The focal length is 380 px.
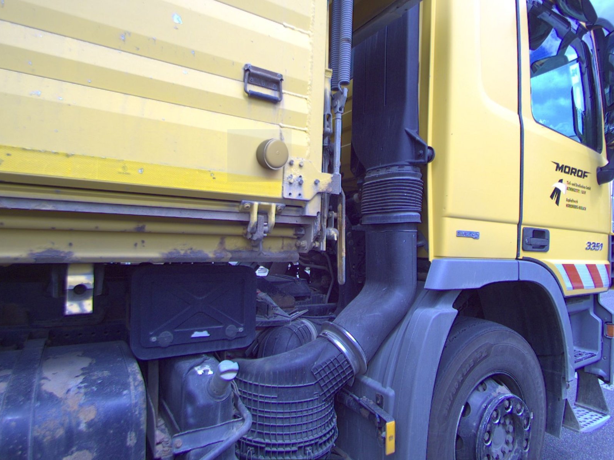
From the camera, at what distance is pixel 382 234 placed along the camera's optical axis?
1666 mm

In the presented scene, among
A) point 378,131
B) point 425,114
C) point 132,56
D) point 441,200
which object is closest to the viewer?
point 132,56

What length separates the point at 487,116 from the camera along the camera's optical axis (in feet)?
5.27

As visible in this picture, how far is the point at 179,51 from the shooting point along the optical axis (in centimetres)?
106

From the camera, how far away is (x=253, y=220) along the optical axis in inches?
47.9

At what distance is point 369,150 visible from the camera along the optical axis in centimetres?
177

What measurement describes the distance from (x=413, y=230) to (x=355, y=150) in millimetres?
610

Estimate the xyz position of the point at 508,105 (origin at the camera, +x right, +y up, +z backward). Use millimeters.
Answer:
(940, 559, -1791)

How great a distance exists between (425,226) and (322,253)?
112 centimetres

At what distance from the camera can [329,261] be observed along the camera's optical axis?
2.35m

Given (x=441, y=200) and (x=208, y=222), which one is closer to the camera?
(x=208, y=222)

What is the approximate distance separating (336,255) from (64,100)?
5.08 feet

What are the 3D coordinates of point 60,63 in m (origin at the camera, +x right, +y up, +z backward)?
(-0.75, 0.49, -1.14)

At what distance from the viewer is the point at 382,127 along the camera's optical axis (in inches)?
68.2

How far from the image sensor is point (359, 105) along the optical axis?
1.82 m

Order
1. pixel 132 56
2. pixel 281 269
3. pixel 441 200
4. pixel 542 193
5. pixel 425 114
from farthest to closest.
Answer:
1. pixel 281 269
2. pixel 542 193
3. pixel 425 114
4. pixel 441 200
5. pixel 132 56

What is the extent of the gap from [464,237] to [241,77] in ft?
3.71

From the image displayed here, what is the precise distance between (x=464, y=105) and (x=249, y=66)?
982mm

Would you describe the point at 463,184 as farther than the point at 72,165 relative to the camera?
Yes

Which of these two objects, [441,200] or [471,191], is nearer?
[441,200]

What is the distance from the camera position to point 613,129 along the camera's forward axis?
2240mm

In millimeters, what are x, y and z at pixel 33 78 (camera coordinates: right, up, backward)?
(-792, 422, -1079)

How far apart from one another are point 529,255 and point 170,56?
185 centimetres
